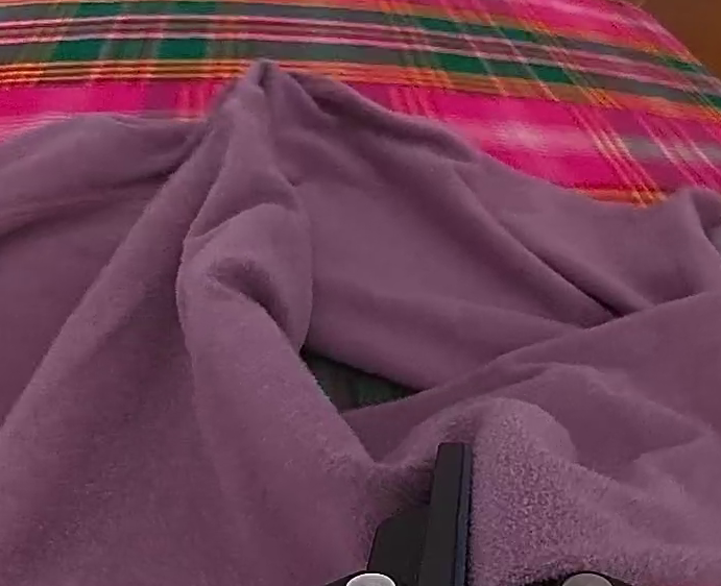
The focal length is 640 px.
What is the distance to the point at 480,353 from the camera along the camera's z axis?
24.8 centimetres

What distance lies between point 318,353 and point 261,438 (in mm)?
104

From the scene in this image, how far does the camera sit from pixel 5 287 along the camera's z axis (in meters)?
0.21

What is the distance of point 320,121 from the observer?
308 mm

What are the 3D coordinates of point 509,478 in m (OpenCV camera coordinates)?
(0.026, 0.033, 0.109)

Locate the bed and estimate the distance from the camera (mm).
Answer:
(490,37), 514 mm

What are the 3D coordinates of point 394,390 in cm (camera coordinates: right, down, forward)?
(1.3, 3.7, 24.3)

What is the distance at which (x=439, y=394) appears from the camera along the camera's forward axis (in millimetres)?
231

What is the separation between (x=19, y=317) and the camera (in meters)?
0.21

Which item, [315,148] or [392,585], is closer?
[392,585]

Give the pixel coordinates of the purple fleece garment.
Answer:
(95, 309)

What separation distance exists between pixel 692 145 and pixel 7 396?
1.561 feet

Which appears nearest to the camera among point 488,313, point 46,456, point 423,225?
point 46,456

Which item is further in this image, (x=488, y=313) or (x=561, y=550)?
(x=488, y=313)

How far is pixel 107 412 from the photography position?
178 millimetres

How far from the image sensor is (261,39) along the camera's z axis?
0.44 meters

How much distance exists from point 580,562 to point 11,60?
0.45m

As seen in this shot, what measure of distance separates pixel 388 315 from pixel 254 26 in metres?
0.30

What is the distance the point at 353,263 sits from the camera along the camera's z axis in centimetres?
26.9
